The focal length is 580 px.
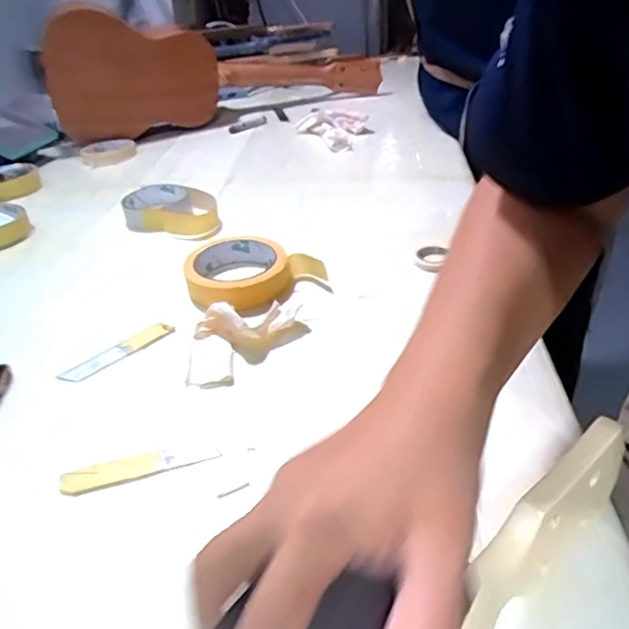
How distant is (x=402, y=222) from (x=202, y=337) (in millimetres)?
280

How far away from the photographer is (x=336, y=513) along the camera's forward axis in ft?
0.63

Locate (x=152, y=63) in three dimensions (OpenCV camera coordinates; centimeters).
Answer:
(-25.1, -39.0, 89.5)

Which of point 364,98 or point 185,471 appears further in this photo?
point 364,98

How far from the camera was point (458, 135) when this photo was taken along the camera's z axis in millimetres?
853

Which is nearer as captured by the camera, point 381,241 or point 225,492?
point 225,492

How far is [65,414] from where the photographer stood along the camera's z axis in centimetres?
42.8

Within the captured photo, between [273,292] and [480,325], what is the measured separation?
311 mm

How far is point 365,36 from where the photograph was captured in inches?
57.80

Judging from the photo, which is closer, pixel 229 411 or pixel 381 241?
pixel 229 411

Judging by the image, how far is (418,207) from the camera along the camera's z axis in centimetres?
68.4

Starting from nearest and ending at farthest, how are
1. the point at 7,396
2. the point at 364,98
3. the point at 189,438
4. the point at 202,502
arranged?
1. the point at 202,502
2. the point at 189,438
3. the point at 7,396
4. the point at 364,98

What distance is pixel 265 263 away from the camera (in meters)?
0.59

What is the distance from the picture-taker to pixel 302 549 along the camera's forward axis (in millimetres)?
188

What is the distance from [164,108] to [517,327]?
85.1cm

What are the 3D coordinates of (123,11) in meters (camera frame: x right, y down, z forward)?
(-0.377, -0.596, 1.135)

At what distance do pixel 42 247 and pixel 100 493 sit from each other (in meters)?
0.40

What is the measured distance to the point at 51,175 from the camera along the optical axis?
0.86m

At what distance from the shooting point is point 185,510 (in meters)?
0.36

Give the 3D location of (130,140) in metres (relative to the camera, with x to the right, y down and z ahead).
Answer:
(-0.298, -0.282, 0.936)

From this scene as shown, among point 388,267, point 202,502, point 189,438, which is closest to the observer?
point 202,502

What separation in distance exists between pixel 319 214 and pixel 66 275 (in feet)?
0.95

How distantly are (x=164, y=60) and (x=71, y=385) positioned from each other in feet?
2.10
